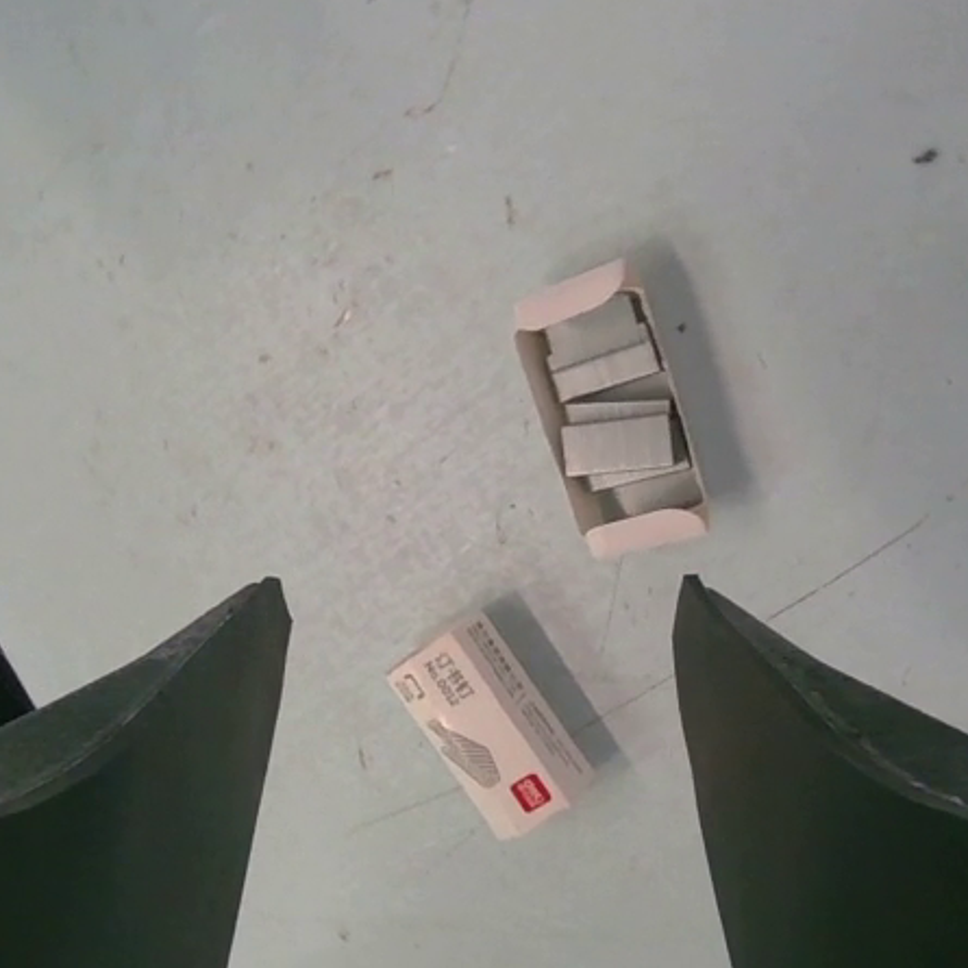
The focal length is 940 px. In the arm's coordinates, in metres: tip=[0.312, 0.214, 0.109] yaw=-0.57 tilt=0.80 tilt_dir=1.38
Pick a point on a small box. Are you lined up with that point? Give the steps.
Small box: pixel (475, 703)
Going straight down, the gripper lands at: (611, 511)
Gap right in the picture ≈ -0.032 m
Gap up in the picture ≈ -0.050 m
Picture right, in the arm's axes = (cos(yaw), sin(yaw)) = (cos(-0.57), sin(-0.57)) = (0.842, -0.540)
Picture up, in the arm's axes = (-sin(yaw), cos(yaw)) = (0.540, 0.842)
Move = gap right × picture right + gap up × picture up = -0.032 × (0.842, -0.540) + (-0.050) × (0.540, 0.842) = (-0.054, -0.025) m
Goal = tip + move = (0.312, 0.214) + (-0.054, -0.025) = (0.258, 0.189) m
Length of the move = √((-0.054)² + (-0.025)²) = 0.060 m
Lined up (within 0.02 m)? 0.060 ≥ 0.02, so no
